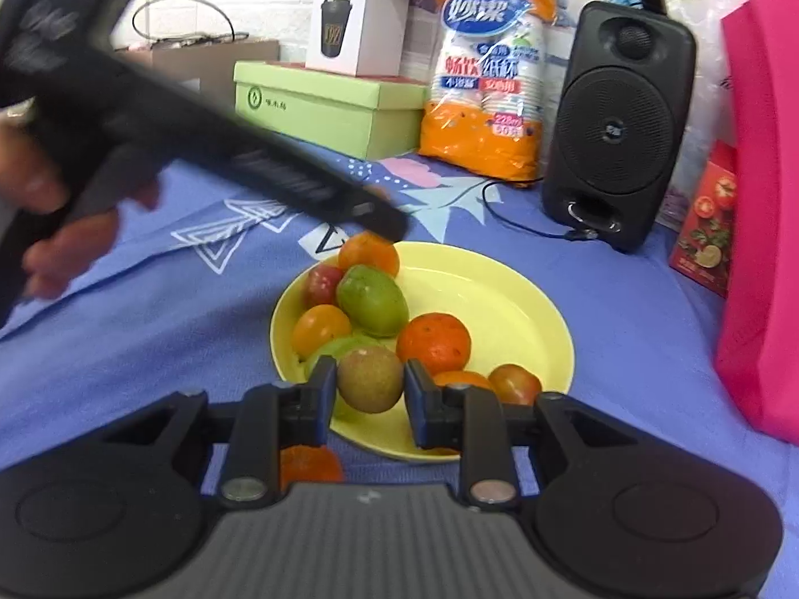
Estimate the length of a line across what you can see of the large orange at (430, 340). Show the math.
Actual size ≈ 3.9 cm
Opposite edges: (405, 328), (469, 359)
Size in pixels = √((469 - 405)² + (359 - 328)²) = 71 px
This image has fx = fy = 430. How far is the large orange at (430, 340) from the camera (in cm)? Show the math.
Distance = focal length · actual size / size in pixels = 430 · 3.9 / 71 = 23.6 cm
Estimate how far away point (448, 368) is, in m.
0.213
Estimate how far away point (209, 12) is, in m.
0.885
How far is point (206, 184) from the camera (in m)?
0.424
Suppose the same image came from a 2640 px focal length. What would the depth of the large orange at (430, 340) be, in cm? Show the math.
Distance = focal length · actual size / size in pixels = 2640 · 3.9 / 71 = 145.0 cm
